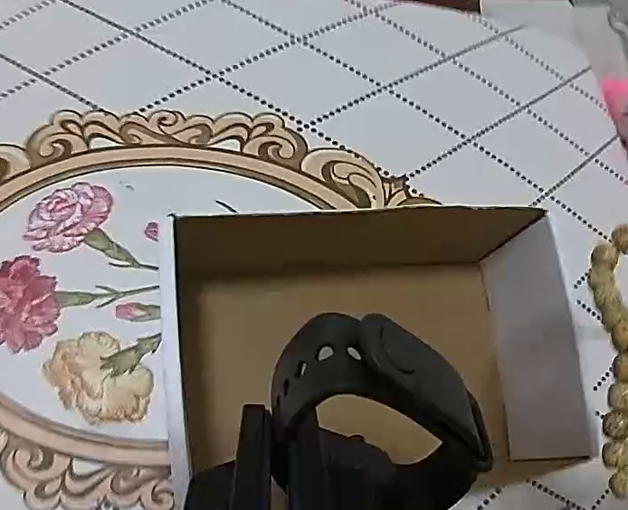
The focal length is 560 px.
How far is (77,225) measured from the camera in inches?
10.49

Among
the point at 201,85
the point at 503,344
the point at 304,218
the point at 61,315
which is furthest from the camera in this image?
the point at 201,85

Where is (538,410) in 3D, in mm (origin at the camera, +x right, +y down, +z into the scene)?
(112, 76, 251)

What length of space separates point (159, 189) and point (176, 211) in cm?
1.6

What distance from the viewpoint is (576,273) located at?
1.075 ft

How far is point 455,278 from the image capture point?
30.0cm

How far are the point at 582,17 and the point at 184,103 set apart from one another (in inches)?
29.49

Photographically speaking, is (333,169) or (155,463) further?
(333,169)

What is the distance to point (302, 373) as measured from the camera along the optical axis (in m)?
0.11

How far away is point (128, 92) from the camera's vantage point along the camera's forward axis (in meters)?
0.30

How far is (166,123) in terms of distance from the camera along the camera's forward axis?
0.30m

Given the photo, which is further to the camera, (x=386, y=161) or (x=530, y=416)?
(x=386, y=161)

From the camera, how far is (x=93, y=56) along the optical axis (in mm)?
302

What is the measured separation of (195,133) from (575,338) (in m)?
0.22

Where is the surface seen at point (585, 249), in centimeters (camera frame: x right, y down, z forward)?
(17.9, -0.5, 33.6)

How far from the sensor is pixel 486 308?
0.30m

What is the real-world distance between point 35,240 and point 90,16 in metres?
0.15
